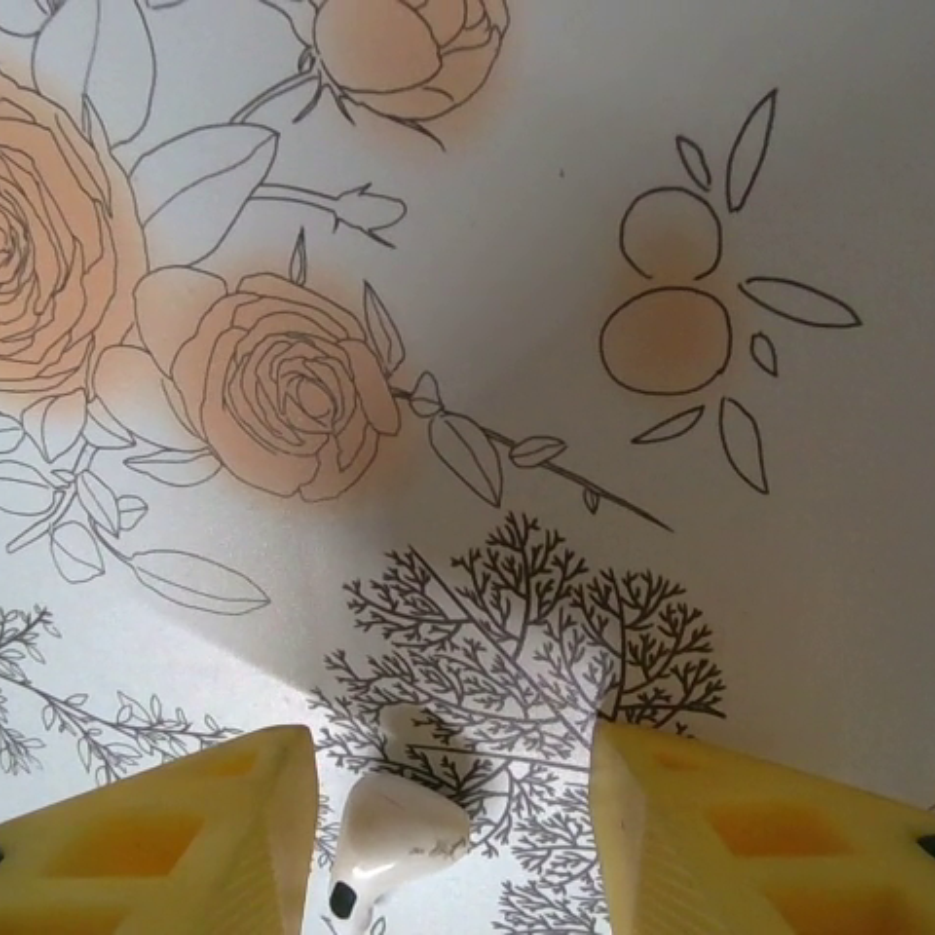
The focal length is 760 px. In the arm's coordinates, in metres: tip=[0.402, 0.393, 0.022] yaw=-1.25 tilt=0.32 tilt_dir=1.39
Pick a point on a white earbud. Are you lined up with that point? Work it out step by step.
White earbud: pixel (406, 832)
Going straight down, the gripper lands at: (462, 735)
Offset right in the picture ≈ -0.005 m
Offset up in the picture ≈ -0.008 m
Picture right, in the arm's axes = (cos(yaw), sin(yaw)) = (cos(-1.25), sin(-1.25)) = (0.315, -0.949)
Picture up, in the arm's axes = (-sin(yaw), cos(yaw)) = (0.949, 0.315)
Move = offset right × picture right + offset up × picture up = -0.005 × (0.315, -0.949) + (-0.008) × (0.949, 0.315) = (-0.009, 0.002) m
Goal = tip + move = (0.402, 0.393) + (-0.009, 0.002) = (0.393, 0.395) m
Distance to move = √((-0.009)² + 0.002²) = 0.009 m
Lined up (within 0.02 m)? 0.009 < 0.02, so yes
